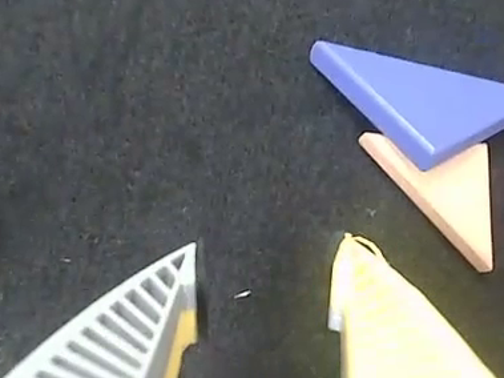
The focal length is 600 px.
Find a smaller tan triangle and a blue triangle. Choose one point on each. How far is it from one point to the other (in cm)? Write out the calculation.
Smaller tan triangle: pixel (442, 198), depth ≈ 16.5 cm
Blue triangle: pixel (428, 99), depth ≈ 16.8 cm
Gap across the image ≈ 2.8 cm
Depth gap = 16.8 - 16.5 = 0.3 cm
Total distance = √(gap across the image² + depth gap²) = √(2.8² + 0.3²) = 2.8 cm
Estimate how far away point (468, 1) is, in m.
0.183
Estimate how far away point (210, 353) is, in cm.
15.8
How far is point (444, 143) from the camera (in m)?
0.161
